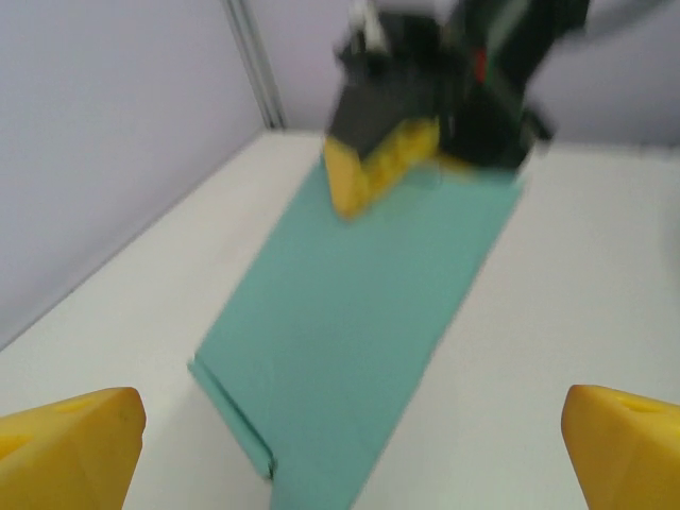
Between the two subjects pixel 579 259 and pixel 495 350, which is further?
pixel 579 259

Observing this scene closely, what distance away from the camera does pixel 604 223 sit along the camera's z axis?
435mm

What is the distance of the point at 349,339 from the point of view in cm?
18.2

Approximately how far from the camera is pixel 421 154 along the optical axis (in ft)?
0.666

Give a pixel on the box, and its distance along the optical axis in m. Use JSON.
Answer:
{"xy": [361, 319], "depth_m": 0.182}

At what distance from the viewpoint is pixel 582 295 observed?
375mm

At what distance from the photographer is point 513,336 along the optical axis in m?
0.359

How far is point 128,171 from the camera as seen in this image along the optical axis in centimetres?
63.4

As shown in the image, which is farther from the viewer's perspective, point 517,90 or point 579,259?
point 579,259

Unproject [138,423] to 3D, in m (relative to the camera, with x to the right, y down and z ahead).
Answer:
(-0.045, 0.038, 0.093)

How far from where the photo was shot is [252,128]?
852mm

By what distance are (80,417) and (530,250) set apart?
432 millimetres

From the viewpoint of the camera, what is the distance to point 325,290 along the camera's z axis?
0.199 metres

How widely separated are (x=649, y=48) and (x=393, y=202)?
1.687 feet

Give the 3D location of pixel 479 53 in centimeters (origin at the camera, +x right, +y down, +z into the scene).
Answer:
(6.8, -9.6, 19.6)

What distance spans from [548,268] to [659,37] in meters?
0.331

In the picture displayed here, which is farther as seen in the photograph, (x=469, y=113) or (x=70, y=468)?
(x=469, y=113)

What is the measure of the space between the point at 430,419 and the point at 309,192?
8.06 inches
